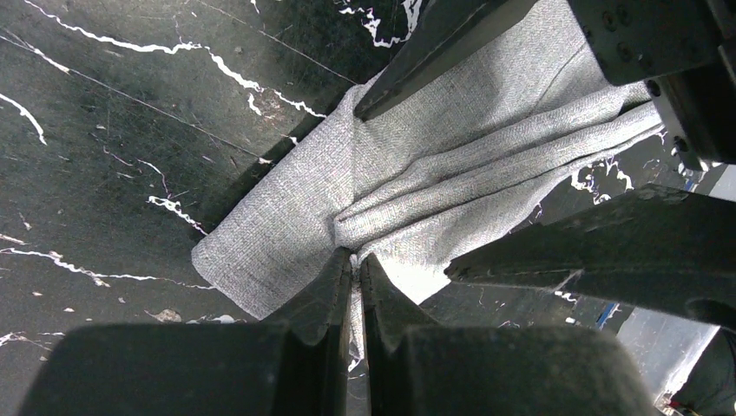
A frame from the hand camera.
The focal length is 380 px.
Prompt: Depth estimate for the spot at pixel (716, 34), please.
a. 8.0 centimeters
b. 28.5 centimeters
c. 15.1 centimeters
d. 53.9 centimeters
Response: a

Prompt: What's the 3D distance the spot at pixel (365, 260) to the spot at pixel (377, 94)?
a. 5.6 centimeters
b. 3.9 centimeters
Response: a

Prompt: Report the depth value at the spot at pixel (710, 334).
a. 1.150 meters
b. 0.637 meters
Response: b

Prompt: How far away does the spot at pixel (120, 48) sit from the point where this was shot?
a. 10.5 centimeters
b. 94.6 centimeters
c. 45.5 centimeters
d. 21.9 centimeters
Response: a

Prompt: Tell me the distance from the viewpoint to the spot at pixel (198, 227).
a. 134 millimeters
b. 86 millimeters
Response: a

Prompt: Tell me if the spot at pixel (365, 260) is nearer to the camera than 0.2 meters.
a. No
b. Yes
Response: b

